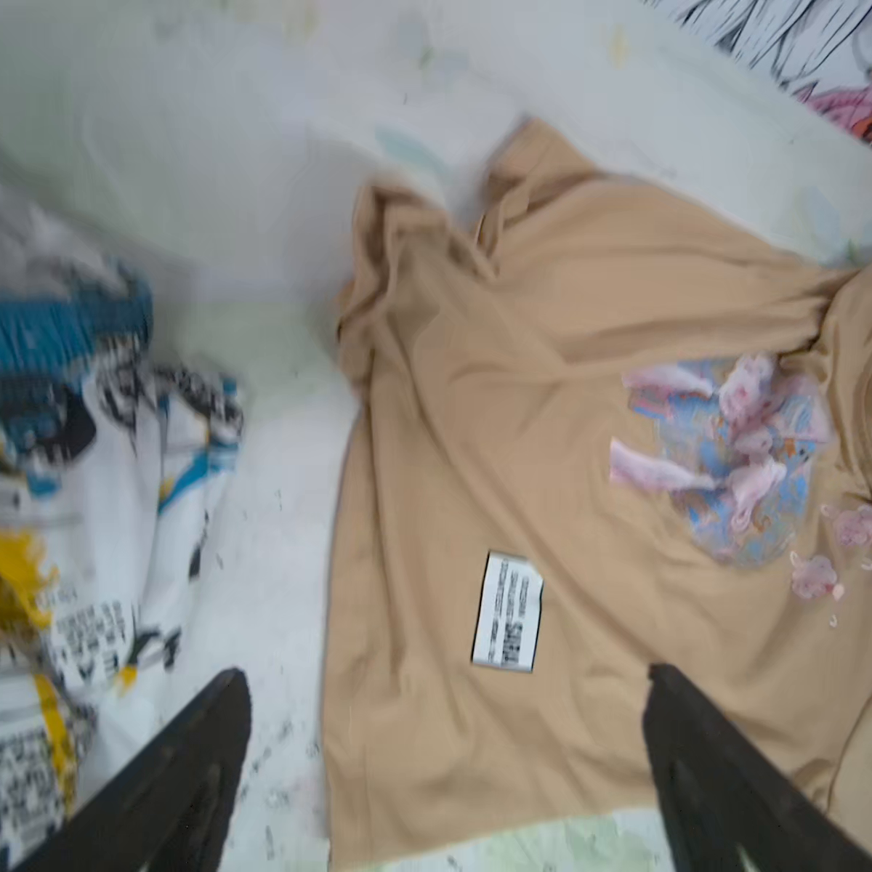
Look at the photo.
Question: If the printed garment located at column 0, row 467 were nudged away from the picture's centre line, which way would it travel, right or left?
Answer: left

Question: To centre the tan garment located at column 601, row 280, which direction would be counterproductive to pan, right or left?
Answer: left

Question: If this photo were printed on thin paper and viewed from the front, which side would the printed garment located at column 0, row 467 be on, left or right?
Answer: left

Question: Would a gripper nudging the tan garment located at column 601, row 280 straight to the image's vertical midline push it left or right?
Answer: left

